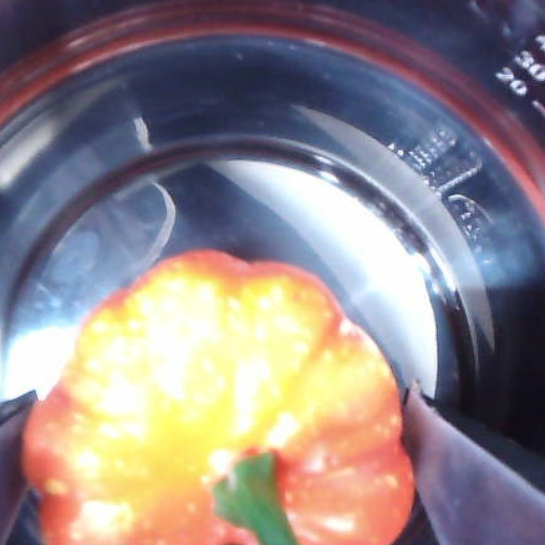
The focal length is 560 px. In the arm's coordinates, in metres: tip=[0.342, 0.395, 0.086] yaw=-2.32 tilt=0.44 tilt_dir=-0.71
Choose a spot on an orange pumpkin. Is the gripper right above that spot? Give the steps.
Orange pumpkin: pixel (190, 372)
Spot straight below the gripper: (223, 402)
Gap right in the picture ≈ -0.006 m
Gap up in the picture ≈ 0.009 m
Picture right, in the arm's axes = (cos(yaw), sin(yaw)) = (cos(-2.32), sin(-2.32)) = (-0.681, -0.732)
Picture up, in the arm's axes = (-sin(yaw), cos(yaw)) = (0.732, -0.681)
Move = gap right · picture right + gap up · picture up = -0.006 · (-0.681, -0.732) + 0.009 · (0.732, -0.681) = (0.011, -0.002) m
New position = tip + move = (0.342, 0.395) + (0.011, -0.002) = (0.353, 0.393) m
Length of the move = √(0.011² + (-0.002)²) = 0.011 m
Lined up (within 0.02 m)? 0.011 < 0.02, so yes
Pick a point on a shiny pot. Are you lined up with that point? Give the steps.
Shiny pot: pixel (513, 246)
Spot straight below the gripper: (223, 402)
Gap right in the picture ≈ 0.076 m
Gap up in the picture ≈ 0.041 m
Picture right, in the arm's axes = (cos(yaw), sin(yaw)) = (cos(-2.32), sin(-2.32)) = (-0.681, -0.732)
Picture up, in the arm's axes = (-sin(yaw), cos(yaw)) = (0.732, -0.681)
Move = gap right · picture right + gap up · picture up = 0.076 · (-0.681, -0.732) + 0.041 · (0.732, -0.681) = (-0.022, -0.084) m
New position = tip + move = (0.342, 0.395) + (-0.022, -0.084) = (0.320, 0.311) m
Length of the move = √((-0.022)² + (-0.084)²) = 0.087 m
Lined up (within 0.02 m)? 0.087 ≥ 0.02, so no
